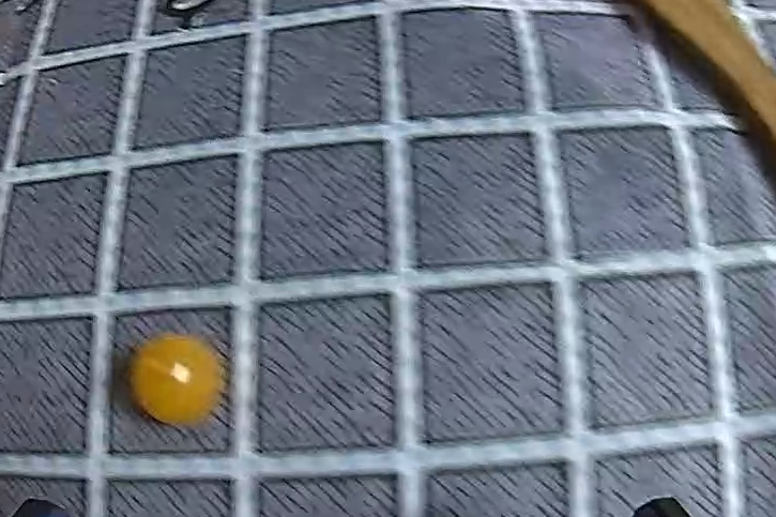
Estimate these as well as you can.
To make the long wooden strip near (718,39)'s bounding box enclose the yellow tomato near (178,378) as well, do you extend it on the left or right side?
Left.
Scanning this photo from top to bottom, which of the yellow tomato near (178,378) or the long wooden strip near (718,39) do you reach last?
The yellow tomato.
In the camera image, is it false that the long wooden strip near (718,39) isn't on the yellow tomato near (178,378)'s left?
No.
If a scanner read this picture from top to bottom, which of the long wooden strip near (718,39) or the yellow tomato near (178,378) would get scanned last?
The yellow tomato.
